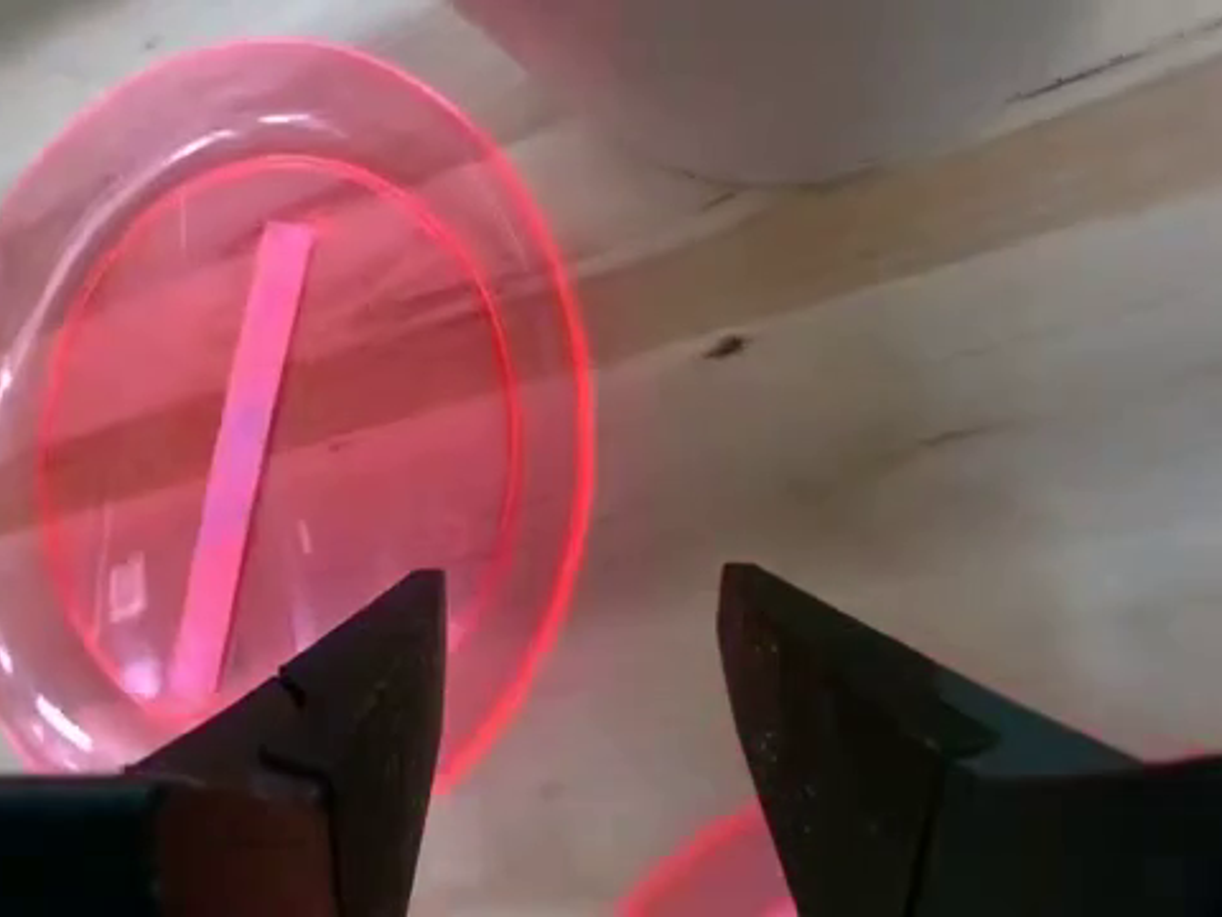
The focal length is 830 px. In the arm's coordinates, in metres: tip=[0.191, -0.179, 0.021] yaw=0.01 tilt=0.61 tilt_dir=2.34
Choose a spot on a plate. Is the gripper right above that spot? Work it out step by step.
Plate: at (395, 408)
Where the gripper would land: (654, 586)
Offset right in the picture: about -0.049 m
Offset up in the picture: about 0.031 m
Picture right, in the arm's axes = (cos(yaw), sin(yaw)) = (cos(0.01), sin(0.01)) = (1.000, 0.010)
Picture up, in the arm's axes = (-sin(yaw), cos(yaw)) = (-0.010, 1.000)
Move = offset right * picture right + offset up * picture up = -0.049 * (1.000, 0.010) + 0.031 * (-0.010, 1.000) = (-0.049, 0.031) m
New position = tip + move = (0.191, -0.179) + (-0.049, 0.031) = (0.142, -0.148) m
Distance to move = sqrt((-0.049)^2 + 0.031^2) = 0.058 m
Lined up (within 0.02 m)? 0.058 >= 0.02, so no
